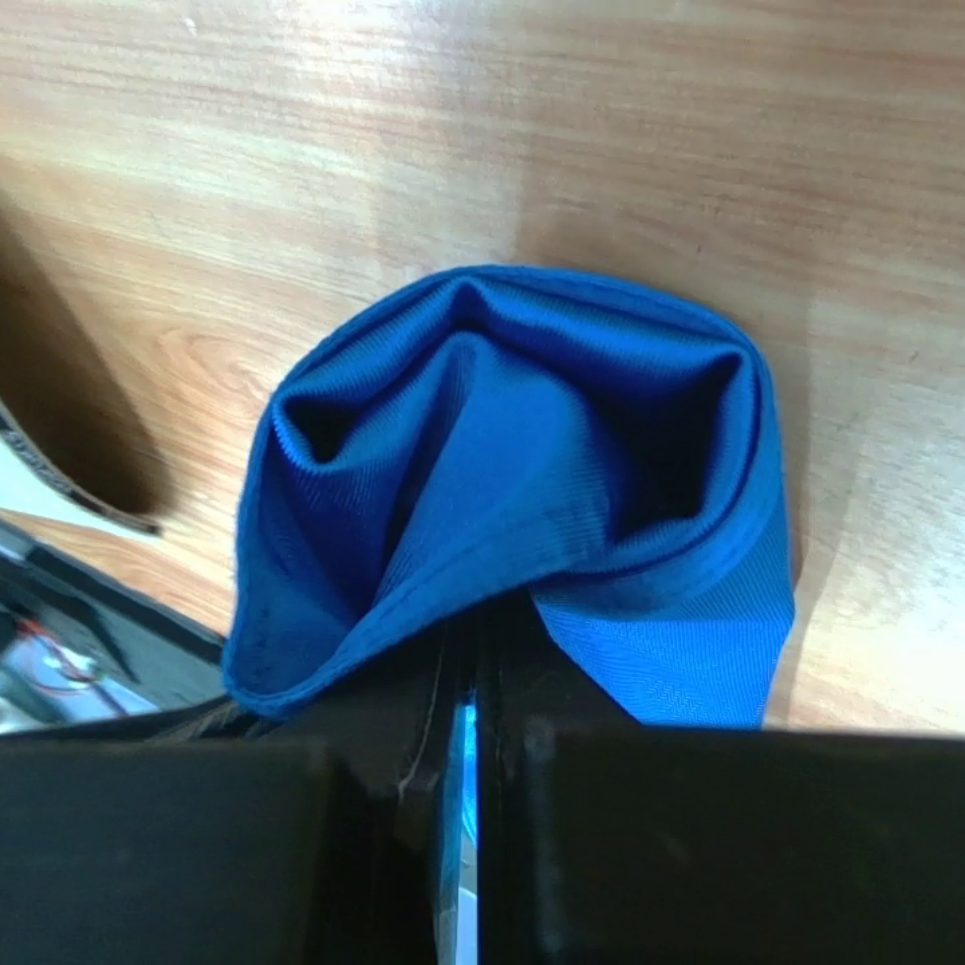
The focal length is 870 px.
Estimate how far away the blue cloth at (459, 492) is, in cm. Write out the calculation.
Real size ≈ 7.2 cm
Edges: (245, 488), (782, 499)
Size in the image = √((782 − 245)² + (499 − 488)²) = 537 px
Depth = focal length × real size ÷ size in the image = 870 × 7.2 ÷ 537 = 11.7 cm
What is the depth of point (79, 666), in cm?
48.6
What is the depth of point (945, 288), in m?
0.092
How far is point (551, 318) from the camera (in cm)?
11.4
